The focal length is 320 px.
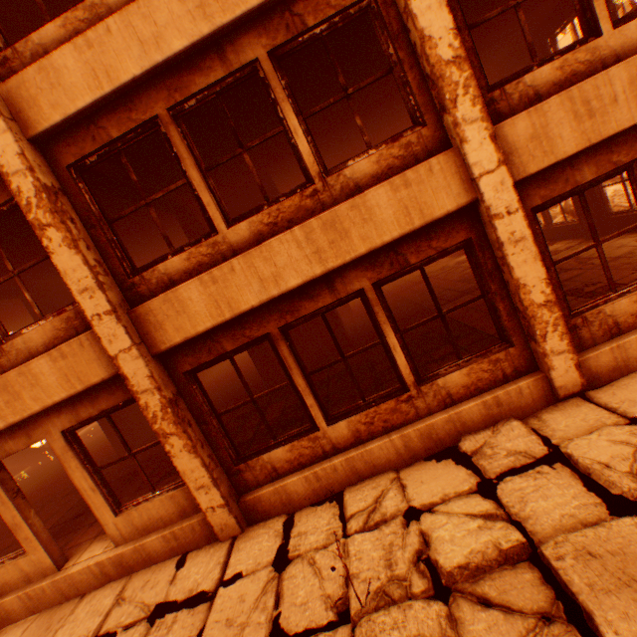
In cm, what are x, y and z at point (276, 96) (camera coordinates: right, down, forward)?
(-51, -267, 383)

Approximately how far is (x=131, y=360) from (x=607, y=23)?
6.91 metres

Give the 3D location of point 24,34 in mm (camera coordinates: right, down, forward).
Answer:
(-5396, -5214, 5844)

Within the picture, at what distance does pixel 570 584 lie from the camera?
7.48 feet

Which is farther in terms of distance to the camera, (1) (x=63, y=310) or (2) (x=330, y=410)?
(2) (x=330, y=410)

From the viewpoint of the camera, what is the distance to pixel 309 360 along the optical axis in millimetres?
9859

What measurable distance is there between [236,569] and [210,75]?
19.7 ft

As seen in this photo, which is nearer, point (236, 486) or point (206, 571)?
point (206, 571)

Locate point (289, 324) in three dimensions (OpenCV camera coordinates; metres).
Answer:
(-0.40, 0.09, 4.34)

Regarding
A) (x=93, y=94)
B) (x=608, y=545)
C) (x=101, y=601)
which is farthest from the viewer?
(x=101, y=601)

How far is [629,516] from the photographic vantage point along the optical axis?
2.53m

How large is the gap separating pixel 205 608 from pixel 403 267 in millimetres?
4655

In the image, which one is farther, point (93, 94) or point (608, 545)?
point (93, 94)

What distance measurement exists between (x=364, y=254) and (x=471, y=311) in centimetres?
483

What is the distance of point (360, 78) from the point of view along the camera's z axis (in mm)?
6660

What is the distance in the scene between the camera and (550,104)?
11.9 ft

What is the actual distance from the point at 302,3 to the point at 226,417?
8.30 metres

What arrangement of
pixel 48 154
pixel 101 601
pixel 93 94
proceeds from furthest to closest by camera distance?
pixel 101 601 → pixel 48 154 → pixel 93 94

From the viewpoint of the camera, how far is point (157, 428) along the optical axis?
4.27 m

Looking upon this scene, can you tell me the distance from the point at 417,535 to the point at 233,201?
883 cm

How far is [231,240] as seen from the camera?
412 cm

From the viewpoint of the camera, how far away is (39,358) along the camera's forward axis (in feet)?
14.2

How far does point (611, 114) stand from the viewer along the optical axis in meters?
3.64
